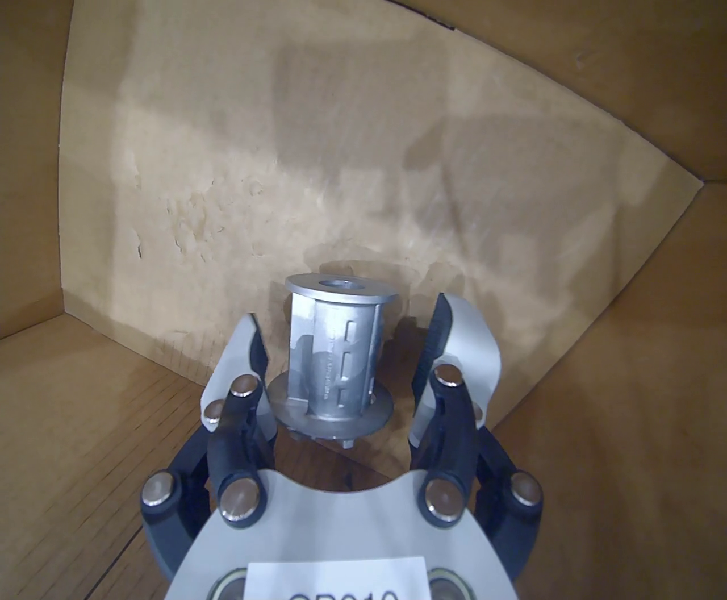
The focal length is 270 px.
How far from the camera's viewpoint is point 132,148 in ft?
0.43

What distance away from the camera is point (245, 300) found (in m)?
0.15

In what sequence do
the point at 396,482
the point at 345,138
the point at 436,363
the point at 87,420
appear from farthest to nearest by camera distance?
the point at 87,420 → the point at 345,138 → the point at 436,363 → the point at 396,482

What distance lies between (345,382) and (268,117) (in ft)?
0.38

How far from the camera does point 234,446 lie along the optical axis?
6.8cm

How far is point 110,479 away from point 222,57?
19.8 centimetres

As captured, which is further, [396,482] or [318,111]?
[318,111]

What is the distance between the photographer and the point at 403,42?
95 millimetres

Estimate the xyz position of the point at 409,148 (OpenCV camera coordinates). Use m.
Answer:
(0.021, -0.060, 0.109)

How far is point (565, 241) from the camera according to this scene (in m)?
0.11

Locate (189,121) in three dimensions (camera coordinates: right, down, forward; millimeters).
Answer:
(-78, -81, 121)

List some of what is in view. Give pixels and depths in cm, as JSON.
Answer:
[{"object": "grey metal flanged cylinder", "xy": [335, 353], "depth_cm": 9.8}]

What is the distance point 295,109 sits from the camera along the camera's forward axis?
0.365ft

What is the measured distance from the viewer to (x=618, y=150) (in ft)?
0.31

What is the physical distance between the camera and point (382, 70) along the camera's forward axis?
0.329 ft

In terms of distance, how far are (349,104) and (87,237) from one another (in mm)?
170

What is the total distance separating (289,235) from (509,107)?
10.5 centimetres

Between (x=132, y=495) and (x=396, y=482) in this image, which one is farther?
(x=132, y=495)
